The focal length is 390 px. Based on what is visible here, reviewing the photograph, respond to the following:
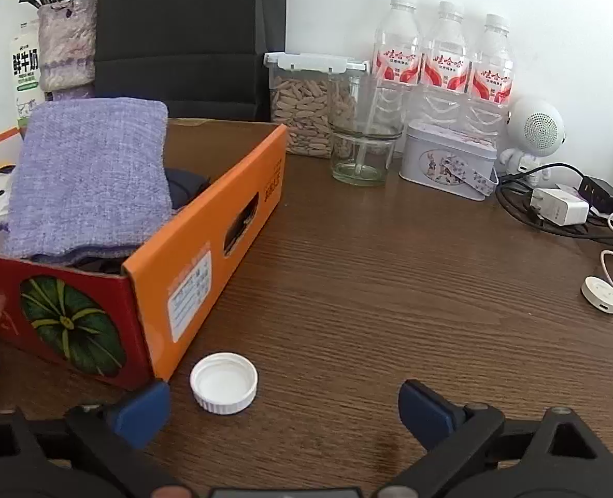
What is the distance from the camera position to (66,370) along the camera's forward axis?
0.164m

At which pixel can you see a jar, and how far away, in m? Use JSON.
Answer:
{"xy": [312, 105], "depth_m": 0.436}

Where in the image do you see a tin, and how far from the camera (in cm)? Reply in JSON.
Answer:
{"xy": [449, 159], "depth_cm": 40.1}

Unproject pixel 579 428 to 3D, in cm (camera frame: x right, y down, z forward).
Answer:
(6.6, 4.0, 6.7)

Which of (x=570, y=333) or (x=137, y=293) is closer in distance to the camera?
(x=137, y=293)

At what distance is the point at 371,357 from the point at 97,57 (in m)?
0.543

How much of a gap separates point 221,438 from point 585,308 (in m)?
0.287

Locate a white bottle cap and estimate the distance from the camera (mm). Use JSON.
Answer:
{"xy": [225, 382], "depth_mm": 162}

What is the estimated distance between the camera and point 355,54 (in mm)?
493

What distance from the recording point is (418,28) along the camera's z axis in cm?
42.5

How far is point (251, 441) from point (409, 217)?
0.257 meters

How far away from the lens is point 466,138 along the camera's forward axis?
40.0cm

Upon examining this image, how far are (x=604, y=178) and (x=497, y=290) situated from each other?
42.4 cm

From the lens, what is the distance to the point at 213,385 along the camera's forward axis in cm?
16.1

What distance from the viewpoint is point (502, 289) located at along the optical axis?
26.1 centimetres

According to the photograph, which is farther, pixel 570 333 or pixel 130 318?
pixel 570 333

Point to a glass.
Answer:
(364, 141)

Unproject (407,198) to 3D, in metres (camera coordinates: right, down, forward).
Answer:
(0.104, -0.053, 0.387)

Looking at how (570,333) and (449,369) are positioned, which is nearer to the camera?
(449,369)

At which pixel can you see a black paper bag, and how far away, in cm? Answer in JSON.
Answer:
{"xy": [190, 17], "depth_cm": 40.3}

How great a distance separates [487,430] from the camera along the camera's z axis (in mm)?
73

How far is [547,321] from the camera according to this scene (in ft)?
0.764
